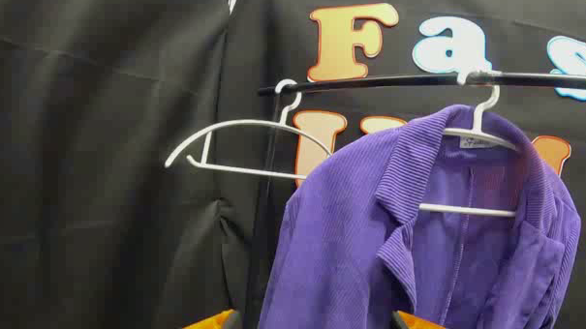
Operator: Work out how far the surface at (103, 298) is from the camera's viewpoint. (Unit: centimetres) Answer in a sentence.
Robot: The surface at (103, 298) sits 56.2 cm from the camera.
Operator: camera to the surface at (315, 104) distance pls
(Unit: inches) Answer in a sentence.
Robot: The camera is separated from the surface at (315, 104) by 33.4 in.
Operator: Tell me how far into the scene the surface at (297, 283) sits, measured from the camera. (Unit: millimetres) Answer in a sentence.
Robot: Along the camera's viewing axis, the surface at (297, 283) is 294 mm out.
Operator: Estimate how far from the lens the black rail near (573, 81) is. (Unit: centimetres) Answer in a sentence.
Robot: The black rail near (573, 81) appears at a camera distance of 22.3 cm.
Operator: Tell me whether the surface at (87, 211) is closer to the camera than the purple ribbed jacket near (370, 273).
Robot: no
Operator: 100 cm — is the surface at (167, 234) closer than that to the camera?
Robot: yes
